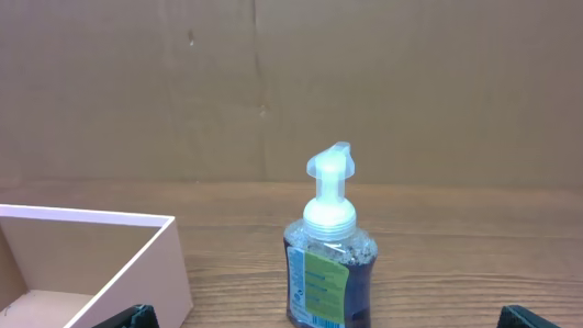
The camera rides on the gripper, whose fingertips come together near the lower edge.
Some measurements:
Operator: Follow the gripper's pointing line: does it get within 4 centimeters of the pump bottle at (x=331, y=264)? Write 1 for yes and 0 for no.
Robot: 0
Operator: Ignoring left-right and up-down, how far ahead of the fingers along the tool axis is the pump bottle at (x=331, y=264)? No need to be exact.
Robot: 6 inches
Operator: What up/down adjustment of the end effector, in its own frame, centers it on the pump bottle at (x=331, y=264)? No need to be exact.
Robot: down: 4 inches
